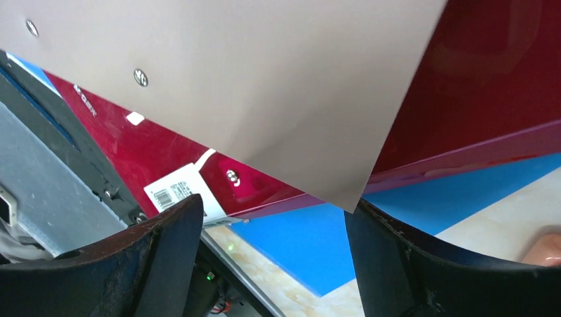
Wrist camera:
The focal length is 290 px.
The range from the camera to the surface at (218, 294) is 298 mm.
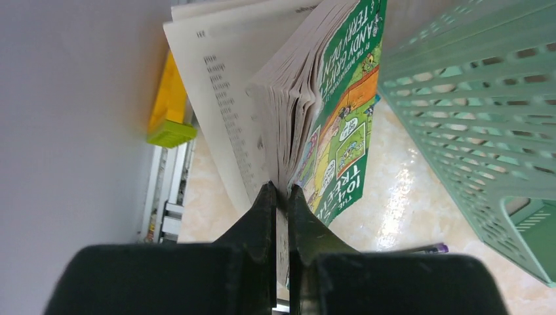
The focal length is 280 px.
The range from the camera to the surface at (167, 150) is 356 mm.
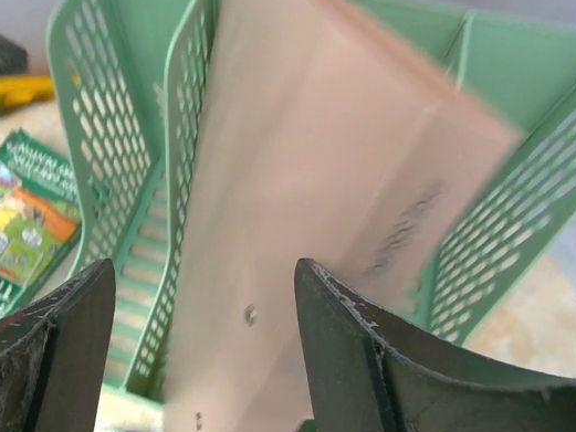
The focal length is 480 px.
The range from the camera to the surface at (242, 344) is 208 mm.
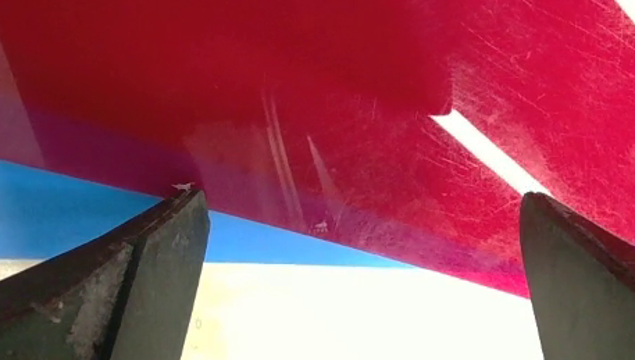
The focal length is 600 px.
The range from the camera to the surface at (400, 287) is 197 mm.
